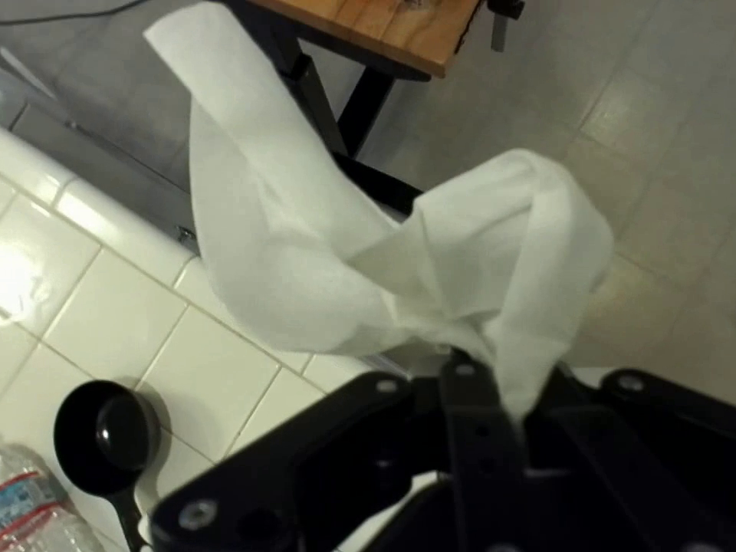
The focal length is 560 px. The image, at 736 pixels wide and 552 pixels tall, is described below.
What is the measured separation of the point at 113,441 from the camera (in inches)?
21.01

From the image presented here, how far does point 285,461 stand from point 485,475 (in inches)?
1.34

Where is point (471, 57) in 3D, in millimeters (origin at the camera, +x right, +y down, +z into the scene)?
(281, -597, 1537)

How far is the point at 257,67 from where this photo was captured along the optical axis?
152 mm

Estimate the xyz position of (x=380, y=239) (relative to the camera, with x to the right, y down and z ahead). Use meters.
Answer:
(0.004, -0.010, 0.158)

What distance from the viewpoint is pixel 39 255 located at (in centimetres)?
57.9

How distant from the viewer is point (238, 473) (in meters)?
0.094

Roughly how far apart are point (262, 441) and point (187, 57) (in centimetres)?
10.3

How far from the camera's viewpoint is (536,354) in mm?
131

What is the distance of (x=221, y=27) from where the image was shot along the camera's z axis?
0.150m

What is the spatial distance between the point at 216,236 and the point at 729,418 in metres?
0.131

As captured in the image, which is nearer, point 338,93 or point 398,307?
point 398,307

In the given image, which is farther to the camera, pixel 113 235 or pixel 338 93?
pixel 338 93

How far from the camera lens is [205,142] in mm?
158

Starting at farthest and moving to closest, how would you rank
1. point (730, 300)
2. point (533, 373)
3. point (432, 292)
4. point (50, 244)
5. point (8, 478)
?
point (730, 300) > point (50, 244) > point (8, 478) > point (432, 292) > point (533, 373)

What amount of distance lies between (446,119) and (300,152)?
144.3 centimetres

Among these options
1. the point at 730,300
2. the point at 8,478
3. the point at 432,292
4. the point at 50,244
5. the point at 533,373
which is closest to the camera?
the point at 533,373

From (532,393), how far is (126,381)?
516 millimetres

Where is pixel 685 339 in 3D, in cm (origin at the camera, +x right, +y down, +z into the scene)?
(80.2, 16.0, 141.7)

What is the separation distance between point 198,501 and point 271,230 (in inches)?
3.46

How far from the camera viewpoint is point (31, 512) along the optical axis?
19.78 inches

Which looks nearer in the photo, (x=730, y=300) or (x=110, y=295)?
(x=110, y=295)

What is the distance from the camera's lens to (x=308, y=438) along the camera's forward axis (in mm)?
103
